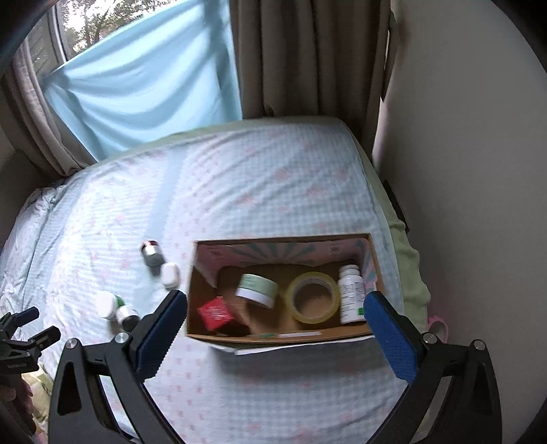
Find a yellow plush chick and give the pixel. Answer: No yellow plush chick in view.
Which has the lower depth value, the surface at [288, 177] or the surface at [216, 366]? Answer: The surface at [216, 366].
If you measured straight from the surface at [397, 287] to the surface at [390, 325] with a ruler, what would you get? Give it in cm. No need to be exact. Answer: 34cm.
